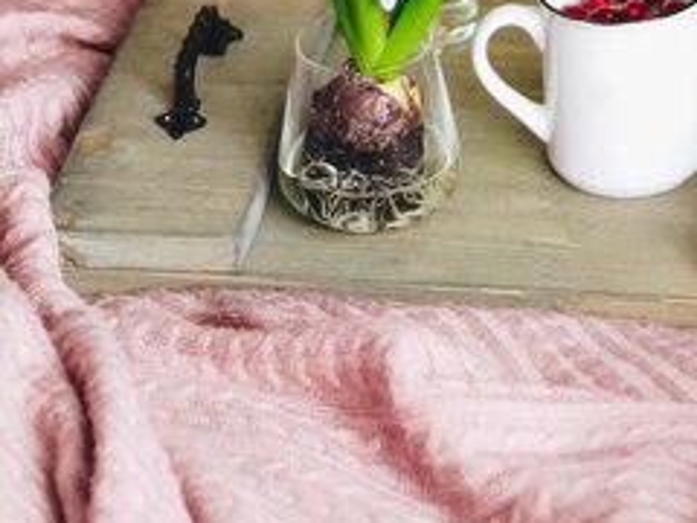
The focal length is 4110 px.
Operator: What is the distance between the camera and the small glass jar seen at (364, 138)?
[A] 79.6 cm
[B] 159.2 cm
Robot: [B] 159.2 cm
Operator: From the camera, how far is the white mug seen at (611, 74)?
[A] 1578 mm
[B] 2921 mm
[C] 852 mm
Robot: [A] 1578 mm
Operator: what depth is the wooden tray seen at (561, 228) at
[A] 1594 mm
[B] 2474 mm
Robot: [A] 1594 mm
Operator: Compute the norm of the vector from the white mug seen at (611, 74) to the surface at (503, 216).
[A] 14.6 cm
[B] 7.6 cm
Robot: [B] 7.6 cm
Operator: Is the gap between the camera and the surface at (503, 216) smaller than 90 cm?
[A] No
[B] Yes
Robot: [A] No
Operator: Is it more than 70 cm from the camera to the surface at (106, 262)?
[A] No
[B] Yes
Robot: [B] Yes
